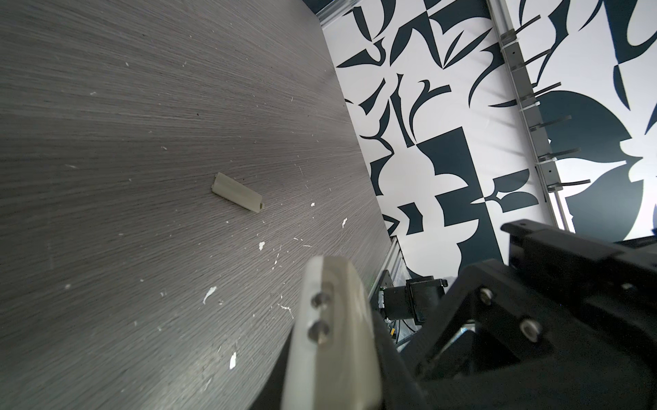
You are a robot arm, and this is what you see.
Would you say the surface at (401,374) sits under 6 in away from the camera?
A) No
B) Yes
B
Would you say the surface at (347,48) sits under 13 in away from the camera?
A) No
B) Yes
A
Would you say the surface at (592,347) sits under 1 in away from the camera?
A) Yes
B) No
B
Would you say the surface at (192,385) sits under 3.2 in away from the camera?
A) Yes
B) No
B
